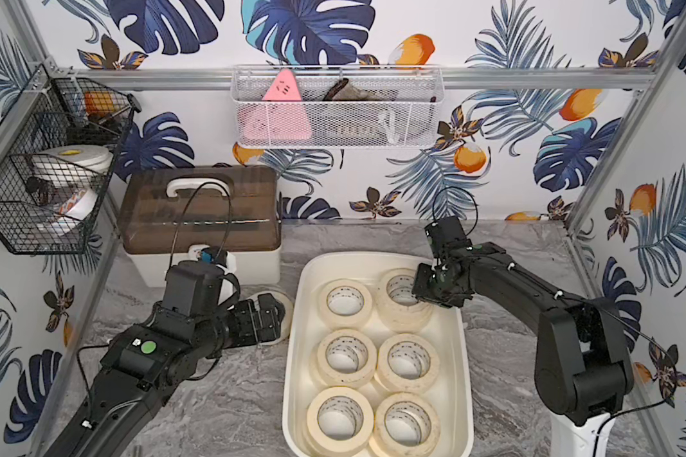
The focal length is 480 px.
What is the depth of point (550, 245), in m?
1.186
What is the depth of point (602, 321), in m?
0.562
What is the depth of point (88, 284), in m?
1.150
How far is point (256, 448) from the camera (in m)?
0.876
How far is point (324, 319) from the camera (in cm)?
102.6
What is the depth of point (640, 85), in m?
0.958
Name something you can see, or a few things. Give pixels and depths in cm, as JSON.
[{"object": "white plastic storage tray", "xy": [374, 384], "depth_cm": 93.2}, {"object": "brown lidded white toolbox", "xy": [240, 215], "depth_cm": 93.4}, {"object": "white round item in basket", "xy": [68, 166], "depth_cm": 80.6}, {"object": "pink triangle ruler", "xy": [281, 116], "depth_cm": 88.5}]
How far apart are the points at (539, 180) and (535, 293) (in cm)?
65.5
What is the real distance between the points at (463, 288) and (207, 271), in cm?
40.4
